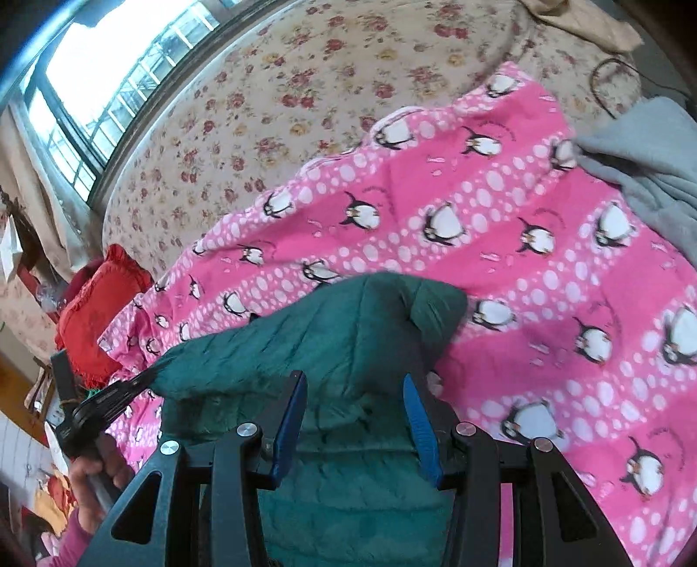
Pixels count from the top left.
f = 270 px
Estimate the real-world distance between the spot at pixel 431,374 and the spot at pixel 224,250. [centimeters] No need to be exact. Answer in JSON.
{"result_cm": 37}

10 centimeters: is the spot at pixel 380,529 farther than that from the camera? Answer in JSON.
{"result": true}

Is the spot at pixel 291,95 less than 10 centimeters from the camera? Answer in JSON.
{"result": false}

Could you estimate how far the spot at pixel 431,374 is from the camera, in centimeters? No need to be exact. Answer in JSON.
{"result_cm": 26}

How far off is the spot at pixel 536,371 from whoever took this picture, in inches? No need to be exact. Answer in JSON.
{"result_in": 8}

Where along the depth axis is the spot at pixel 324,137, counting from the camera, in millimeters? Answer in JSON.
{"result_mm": 335}

